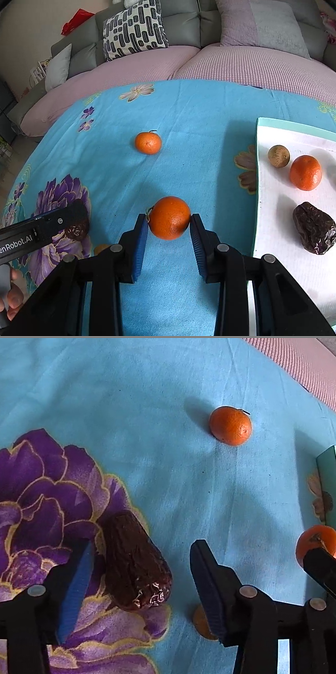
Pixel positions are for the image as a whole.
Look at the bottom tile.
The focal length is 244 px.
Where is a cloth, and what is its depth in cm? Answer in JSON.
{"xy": [96, 378], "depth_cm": 18.1}
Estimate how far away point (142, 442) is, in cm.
17.0
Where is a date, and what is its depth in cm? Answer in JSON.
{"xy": [135, 565], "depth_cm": 11.1}
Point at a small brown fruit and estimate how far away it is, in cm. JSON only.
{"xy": [199, 621], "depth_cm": 12.2}
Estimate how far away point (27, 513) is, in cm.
12.4
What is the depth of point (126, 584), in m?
0.107
